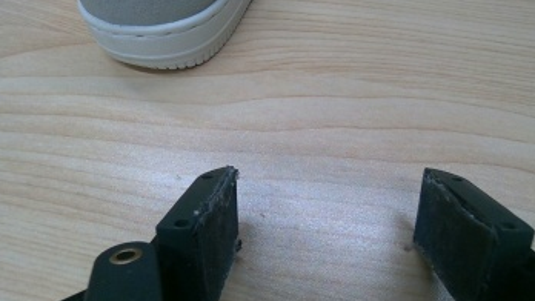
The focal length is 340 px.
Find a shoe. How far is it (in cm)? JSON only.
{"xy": [156, 31], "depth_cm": 12.2}
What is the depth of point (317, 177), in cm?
11.7
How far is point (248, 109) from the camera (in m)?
0.132
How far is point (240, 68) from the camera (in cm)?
14.3
